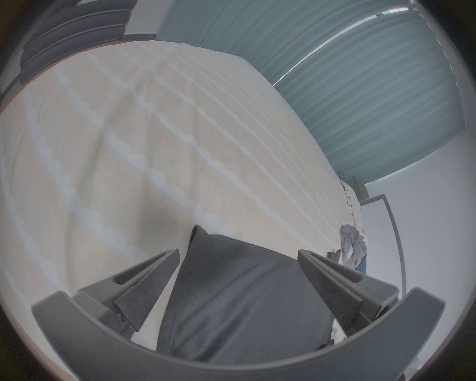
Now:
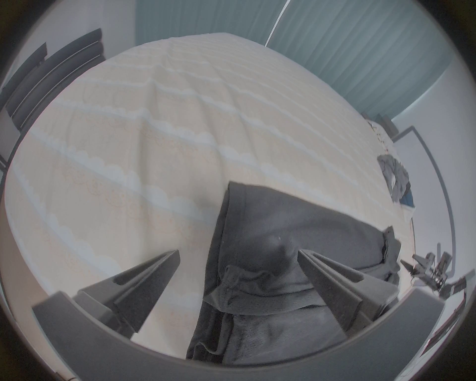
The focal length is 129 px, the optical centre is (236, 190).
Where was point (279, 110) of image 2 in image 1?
[249, 195]
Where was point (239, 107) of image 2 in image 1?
[196, 195]
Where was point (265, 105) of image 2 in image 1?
[234, 188]
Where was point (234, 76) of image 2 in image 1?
[214, 132]
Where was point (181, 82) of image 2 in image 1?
[139, 134]
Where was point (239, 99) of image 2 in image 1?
[202, 178]
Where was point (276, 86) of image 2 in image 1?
[260, 152]
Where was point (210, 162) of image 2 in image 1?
hidden
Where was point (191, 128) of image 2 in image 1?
[123, 231]
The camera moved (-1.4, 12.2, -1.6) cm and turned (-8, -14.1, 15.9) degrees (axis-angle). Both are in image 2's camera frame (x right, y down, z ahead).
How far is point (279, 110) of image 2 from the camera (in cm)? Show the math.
In image 1: (249, 195)
Lens distortion: too large to triangulate
Estimated depth ≈ 21.7 cm
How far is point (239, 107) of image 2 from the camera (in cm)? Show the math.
In image 1: (196, 195)
Lens distortion: too large to triangulate
Estimated depth ≈ 18.0 cm
